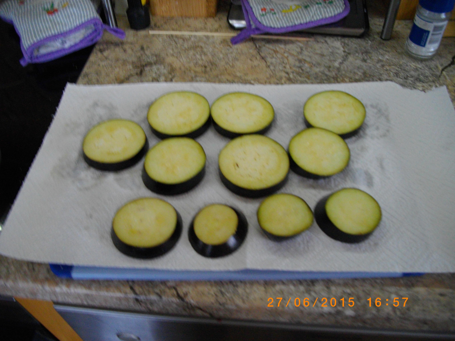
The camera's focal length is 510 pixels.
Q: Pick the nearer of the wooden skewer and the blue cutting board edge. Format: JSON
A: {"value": "blue cutting board edge"}
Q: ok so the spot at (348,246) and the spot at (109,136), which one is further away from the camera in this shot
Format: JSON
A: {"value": "spot at (109,136)"}
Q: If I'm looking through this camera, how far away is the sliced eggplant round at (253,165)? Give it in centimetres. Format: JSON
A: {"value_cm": 57.1}
